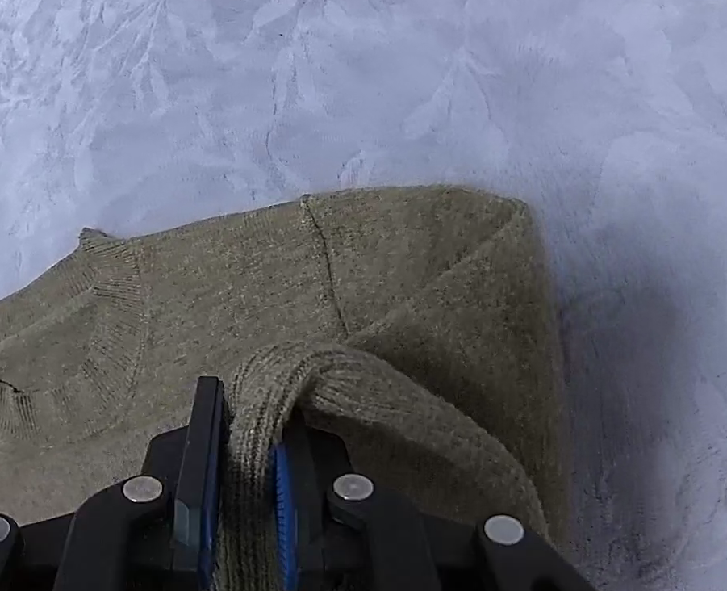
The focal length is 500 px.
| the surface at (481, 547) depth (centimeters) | 7.0 |
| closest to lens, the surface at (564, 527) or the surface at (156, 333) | surface at (564, 527) |
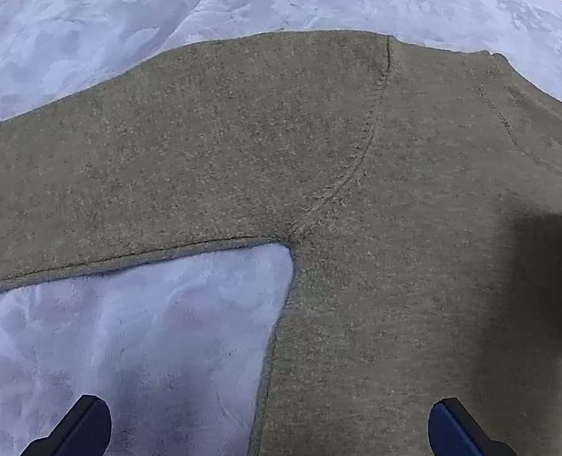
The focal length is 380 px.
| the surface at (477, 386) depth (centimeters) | 21.5 |
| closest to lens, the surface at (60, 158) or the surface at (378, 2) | surface at (60, 158) |
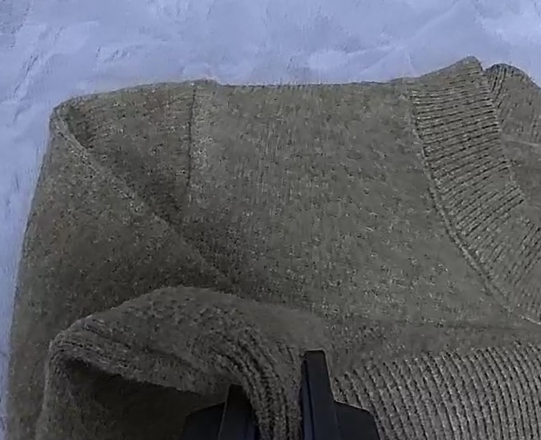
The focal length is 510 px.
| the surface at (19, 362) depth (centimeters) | 14.0 |
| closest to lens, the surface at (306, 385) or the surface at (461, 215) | surface at (306, 385) |
